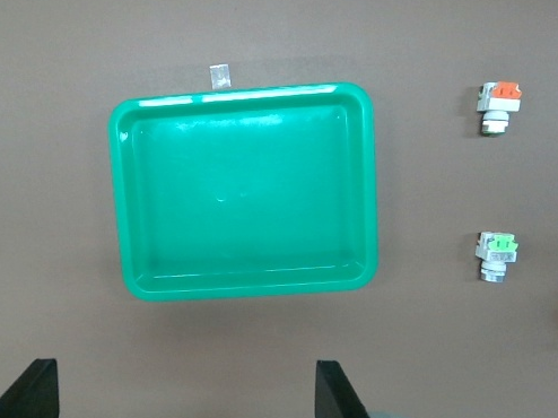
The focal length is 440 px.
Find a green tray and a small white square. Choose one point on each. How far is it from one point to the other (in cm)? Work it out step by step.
Green tray: pixel (246, 188), depth ≈ 58.4 cm
Small white square: pixel (218, 70), depth ≈ 56.5 cm
Gap in the image plane ≈ 15.6 cm
Depth gap = 58.4 - 56.5 = 1.9 cm
Distance = sqrt(gap in the image plane^2 + depth gap^2) = sqrt(15.6^2 + 1.9^2) = 15.7 cm
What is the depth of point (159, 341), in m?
0.627
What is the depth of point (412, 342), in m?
0.610
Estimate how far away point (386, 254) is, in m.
0.593
